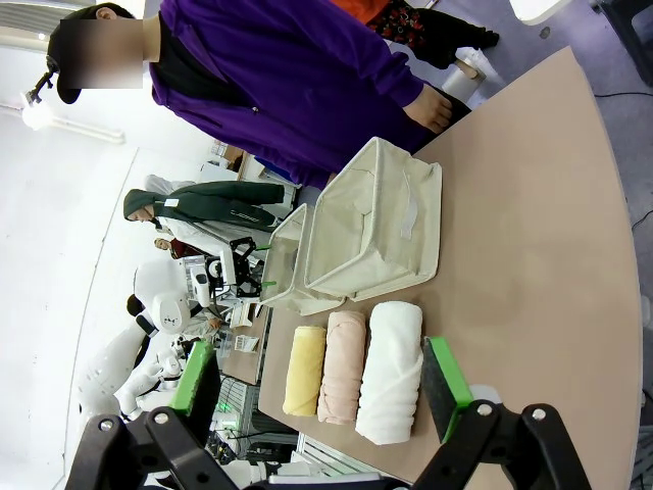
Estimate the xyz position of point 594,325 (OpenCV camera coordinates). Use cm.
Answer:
(27.4, 7.4, 30.7)

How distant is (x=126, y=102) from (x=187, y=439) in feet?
17.268

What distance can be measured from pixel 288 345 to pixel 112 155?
5.438m

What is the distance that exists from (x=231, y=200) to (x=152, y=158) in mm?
4089

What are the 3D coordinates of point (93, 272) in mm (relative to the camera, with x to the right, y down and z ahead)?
(-3484, 283, 4731)

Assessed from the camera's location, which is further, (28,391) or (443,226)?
(28,391)

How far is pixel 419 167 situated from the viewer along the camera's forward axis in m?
0.626

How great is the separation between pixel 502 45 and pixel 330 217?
1723 mm

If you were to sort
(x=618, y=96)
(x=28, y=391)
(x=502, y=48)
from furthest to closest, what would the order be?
(x=28, y=391) > (x=502, y=48) > (x=618, y=96)

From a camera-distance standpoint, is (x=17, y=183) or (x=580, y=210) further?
(x=17, y=183)

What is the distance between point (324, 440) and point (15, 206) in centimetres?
587.5

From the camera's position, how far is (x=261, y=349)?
1.945m

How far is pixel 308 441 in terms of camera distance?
1.114m

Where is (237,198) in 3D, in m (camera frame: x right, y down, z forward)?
(-0.521, -0.312, 2.066)

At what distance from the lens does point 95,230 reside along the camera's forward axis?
484.9 centimetres

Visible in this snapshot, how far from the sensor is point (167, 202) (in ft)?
7.062

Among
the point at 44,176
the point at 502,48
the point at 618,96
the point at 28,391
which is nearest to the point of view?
the point at 618,96

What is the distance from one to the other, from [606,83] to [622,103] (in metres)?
0.135

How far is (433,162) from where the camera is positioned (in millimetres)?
658

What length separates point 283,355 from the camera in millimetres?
1113

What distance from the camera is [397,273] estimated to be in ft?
1.881

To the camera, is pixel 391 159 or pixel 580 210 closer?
pixel 580 210

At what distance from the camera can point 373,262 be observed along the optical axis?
55.4 cm
